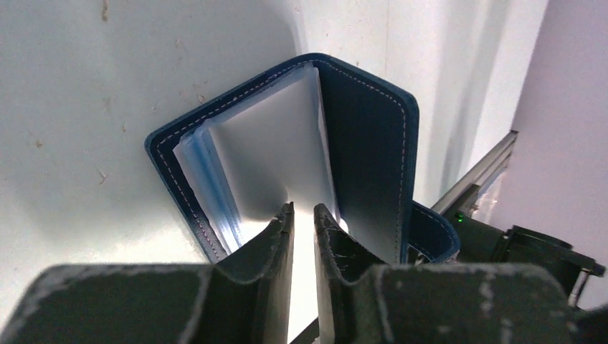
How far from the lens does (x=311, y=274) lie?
0.706 feet

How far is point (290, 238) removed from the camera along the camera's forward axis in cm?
11.3

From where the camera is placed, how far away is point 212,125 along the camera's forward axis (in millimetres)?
120

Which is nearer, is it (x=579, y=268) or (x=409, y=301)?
(x=409, y=301)

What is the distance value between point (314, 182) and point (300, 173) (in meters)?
0.015

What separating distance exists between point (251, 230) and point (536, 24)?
0.528 meters

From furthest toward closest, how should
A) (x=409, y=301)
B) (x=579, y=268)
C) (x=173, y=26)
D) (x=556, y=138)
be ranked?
(x=556, y=138)
(x=579, y=268)
(x=173, y=26)
(x=409, y=301)

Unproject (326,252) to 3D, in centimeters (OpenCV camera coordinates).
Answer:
(0.6, 2.3, 8.8)

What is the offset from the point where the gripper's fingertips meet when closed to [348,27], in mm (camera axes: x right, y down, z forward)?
(24, -96, 14)

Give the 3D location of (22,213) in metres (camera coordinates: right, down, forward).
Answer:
(-0.083, 0.012, 0.089)

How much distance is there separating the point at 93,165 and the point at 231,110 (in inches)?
2.06

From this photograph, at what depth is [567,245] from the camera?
328mm

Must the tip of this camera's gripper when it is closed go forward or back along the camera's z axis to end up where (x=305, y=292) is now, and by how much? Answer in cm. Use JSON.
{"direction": "forward", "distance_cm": 6.7}

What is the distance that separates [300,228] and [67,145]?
127 millimetres

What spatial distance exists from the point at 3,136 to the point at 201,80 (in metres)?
0.059

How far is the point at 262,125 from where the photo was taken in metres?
0.140

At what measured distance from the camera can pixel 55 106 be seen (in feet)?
0.284

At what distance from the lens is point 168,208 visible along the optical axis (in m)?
0.122

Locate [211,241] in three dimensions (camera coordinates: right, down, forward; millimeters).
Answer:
(-43, 32, 140)

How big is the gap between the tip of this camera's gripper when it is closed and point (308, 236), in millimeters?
55

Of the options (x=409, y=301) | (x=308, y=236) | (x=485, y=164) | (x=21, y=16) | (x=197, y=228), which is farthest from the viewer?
(x=485, y=164)

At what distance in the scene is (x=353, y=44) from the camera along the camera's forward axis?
17.0 cm

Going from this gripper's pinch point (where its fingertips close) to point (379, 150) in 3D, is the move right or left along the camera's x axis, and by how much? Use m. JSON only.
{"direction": "right", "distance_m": 0.033}

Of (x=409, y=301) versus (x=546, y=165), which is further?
(x=546, y=165)

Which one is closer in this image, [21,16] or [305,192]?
[21,16]

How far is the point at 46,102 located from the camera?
0.279 feet

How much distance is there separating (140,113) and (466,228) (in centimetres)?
39.4
